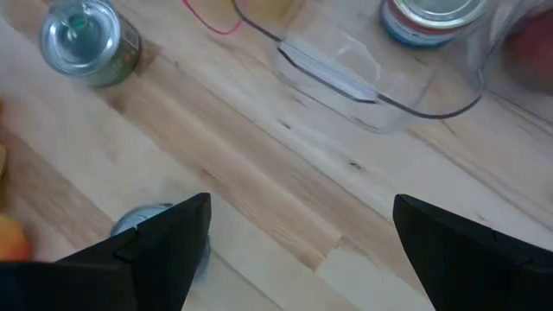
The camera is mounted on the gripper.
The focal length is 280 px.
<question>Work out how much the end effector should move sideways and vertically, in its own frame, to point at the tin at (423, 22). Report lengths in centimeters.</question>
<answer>right 10.9 centimeters; up 7.8 centimeters</answer>
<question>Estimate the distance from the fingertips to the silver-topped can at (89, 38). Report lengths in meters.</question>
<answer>0.285 meters</answer>
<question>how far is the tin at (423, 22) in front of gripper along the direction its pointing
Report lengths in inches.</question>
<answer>6.1 inches</answer>
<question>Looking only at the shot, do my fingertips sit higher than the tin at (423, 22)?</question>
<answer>no</answer>
